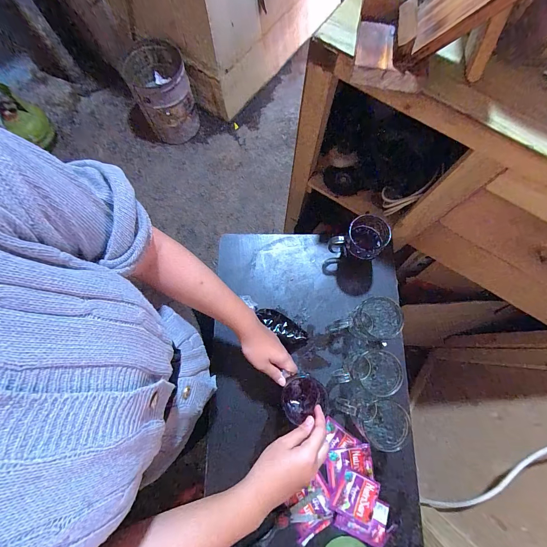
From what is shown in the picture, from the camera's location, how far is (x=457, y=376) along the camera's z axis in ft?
3.080

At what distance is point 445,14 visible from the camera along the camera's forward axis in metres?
0.340

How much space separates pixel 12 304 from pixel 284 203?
1.307m

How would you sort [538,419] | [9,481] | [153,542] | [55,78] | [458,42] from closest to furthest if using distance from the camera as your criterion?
1. [9,481]
2. [153,542]
3. [458,42]
4. [538,419]
5. [55,78]

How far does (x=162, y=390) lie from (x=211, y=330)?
0.299 metres

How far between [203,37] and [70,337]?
1.447m

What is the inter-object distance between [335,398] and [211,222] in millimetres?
1036

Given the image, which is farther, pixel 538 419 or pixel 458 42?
pixel 538 419

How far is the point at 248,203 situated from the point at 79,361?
4.193 ft

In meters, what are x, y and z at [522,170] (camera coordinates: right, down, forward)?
(0.349, -0.144, 0.396)

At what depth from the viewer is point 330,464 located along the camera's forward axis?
52.8 cm

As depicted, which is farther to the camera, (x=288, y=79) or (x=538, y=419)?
(x=288, y=79)

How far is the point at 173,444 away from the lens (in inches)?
14.85

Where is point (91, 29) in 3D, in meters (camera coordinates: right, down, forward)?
(-0.824, -1.102, 1.279)

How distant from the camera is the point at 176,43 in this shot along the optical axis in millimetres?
1251

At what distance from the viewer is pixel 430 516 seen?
70.8 cm

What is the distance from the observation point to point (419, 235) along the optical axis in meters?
0.641

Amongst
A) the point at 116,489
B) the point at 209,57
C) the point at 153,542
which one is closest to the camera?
the point at 116,489

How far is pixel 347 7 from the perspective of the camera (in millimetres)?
410

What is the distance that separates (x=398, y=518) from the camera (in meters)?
0.508

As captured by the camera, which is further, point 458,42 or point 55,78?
point 55,78

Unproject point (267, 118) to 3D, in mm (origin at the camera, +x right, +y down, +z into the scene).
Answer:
(-34, -829, 1511)

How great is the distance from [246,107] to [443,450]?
1.690 meters
